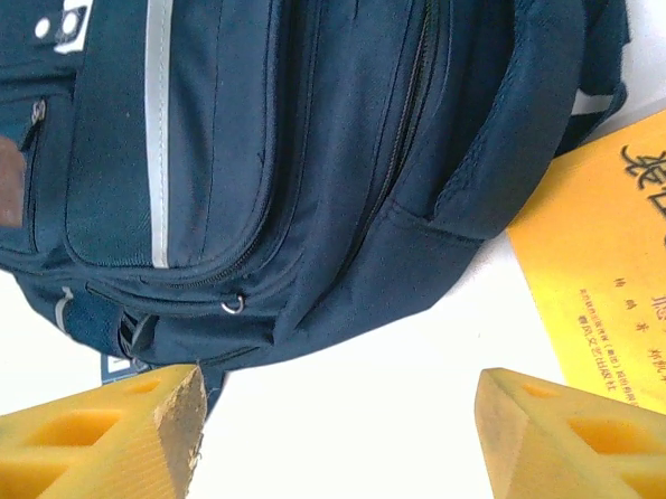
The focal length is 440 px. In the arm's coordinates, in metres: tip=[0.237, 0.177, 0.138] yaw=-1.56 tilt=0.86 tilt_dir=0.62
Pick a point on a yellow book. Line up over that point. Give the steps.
Yellow book: pixel (616, 264)
Going straight down, the gripper lands at: (492, 354)
Gap right in the image ≈ 0.051 m
Gap up in the image ≈ 0.034 m
Image right, in the arm's axes = (cos(yaw), sin(yaw)) = (cos(-1.56), sin(-1.56)) = (0.011, -1.000)
Image up, in the arm's axes = (-sin(yaw), cos(yaw)) = (1.000, 0.011)
Move = gap right × image right + gap up × image up = 0.051 × (0.011, -1.000) + 0.034 × (1.000, 0.011) = (0.035, -0.051) m
Goal = tip + move = (0.237, 0.177) + (0.035, -0.051) = (0.272, 0.126) m
Distance to move = √(0.035² + (-0.051)²) = 0.062 m
Lined up before the move (within 0.02 m)? 0.062 ≥ 0.02, so no
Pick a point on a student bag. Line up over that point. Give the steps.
Student bag: pixel (259, 131)
Going straight down, the gripper lands at: (492, 354)
Gap right in the image ≈ -0.062 m
Gap up in the image ≈ 0.088 m
Image right, in the arm's axes = (cos(yaw), sin(yaw)) = (cos(-1.56), sin(-1.56)) = (0.011, -1.000)
Image up, in the arm's axes = (-sin(yaw), cos(yaw)) = (1.000, 0.011)
Move = gap right × image right + gap up × image up = -0.062 × (0.011, -1.000) + 0.088 × (1.000, 0.011) = (0.087, 0.063) m
Goal = tip + move = (0.237, 0.177) + (0.087, 0.063) = (0.324, 0.240) m
Distance to move = √(0.087² + 0.063²) = 0.107 m
Lined up before the move (within 0.02 m)? 0.107 ≥ 0.02, so no
